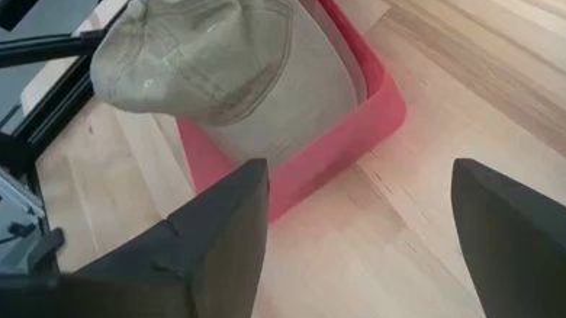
Prompt: Is the separation between the tan hat @ (222,54) and the tool tip below 12 cm? Write 1 for yes and 0 for no.
Response: 0

